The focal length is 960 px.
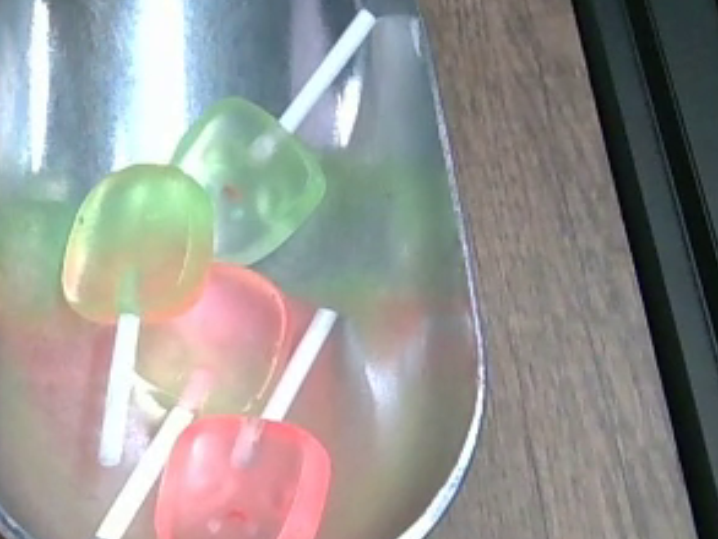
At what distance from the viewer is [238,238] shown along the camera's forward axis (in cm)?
12.1

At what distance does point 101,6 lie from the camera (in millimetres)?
131

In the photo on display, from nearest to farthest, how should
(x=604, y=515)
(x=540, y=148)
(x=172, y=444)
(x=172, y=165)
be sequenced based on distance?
(x=172, y=444) < (x=172, y=165) < (x=604, y=515) < (x=540, y=148)

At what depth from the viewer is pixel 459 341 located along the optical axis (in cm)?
10.6

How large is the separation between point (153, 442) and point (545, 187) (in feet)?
0.78

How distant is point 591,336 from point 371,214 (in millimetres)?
197

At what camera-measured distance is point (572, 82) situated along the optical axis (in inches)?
13.33

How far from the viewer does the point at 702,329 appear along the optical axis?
30.5 cm

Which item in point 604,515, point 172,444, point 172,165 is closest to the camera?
point 172,444

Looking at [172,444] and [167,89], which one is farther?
[167,89]

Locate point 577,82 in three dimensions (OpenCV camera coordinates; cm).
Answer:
(7.1, -6.2, 33.9)

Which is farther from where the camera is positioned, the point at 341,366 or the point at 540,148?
the point at 540,148

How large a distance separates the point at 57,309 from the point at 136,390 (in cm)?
1.3

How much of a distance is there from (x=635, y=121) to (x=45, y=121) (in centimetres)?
25.2

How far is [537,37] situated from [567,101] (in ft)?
0.09

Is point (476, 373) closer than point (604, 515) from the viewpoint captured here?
Yes

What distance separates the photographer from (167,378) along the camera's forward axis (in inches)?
4.24

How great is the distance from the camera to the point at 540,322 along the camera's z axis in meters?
0.30

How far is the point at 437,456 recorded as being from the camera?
0.322 ft

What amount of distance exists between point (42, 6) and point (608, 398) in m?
0.22

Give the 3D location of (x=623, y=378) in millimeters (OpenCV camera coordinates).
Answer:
(78, 33, 298)

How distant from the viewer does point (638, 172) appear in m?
0.32

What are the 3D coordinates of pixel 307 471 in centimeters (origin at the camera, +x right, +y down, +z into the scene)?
(-0.6, 2.1, 10.1)
